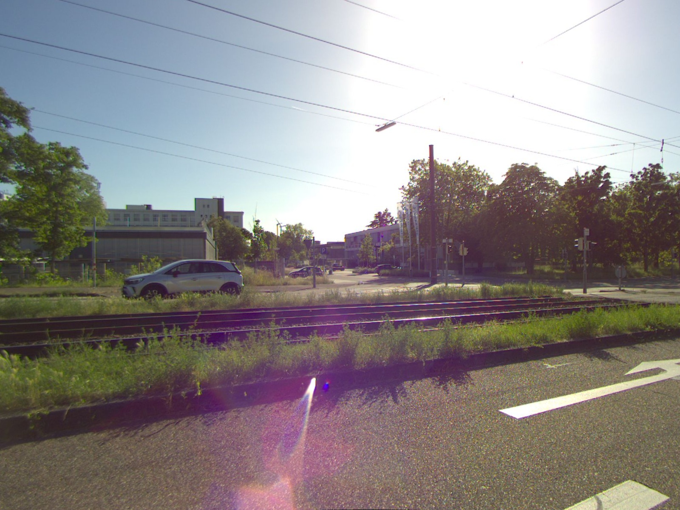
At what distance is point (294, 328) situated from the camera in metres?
8.87

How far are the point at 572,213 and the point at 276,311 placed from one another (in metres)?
53.3

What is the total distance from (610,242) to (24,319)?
65.1 meters

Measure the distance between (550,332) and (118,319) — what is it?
932cm

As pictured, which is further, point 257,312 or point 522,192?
point 522,192

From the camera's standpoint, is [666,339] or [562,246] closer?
[666,339]

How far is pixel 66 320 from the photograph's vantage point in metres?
9.71

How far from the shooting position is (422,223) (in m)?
59.7

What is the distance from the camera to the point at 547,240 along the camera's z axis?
4334 centimetres

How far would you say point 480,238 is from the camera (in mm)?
48445

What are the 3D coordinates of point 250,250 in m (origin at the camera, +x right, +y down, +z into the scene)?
(-6.82, -0.31, 32.80)

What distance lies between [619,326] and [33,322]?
1212cm

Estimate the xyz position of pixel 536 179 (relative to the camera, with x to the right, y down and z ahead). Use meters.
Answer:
(22.93, -8.43, 47.15)

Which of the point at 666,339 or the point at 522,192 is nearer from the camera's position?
the point at 666,339

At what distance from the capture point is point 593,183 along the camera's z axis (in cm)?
4256

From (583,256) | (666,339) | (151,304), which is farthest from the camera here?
(583,256)

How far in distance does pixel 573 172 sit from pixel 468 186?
17.0 m

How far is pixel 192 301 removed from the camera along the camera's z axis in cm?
1236

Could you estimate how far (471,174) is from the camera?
6076 centimetres

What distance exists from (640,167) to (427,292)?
5197 centimetres

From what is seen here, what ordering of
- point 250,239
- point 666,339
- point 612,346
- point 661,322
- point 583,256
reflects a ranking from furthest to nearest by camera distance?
point 583,256 → point 250,239 → point 661,322 → point 666,339 → point 612,346

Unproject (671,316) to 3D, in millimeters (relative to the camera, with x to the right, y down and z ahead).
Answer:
(7258, 1294, 8649)

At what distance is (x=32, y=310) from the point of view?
10.5 metres
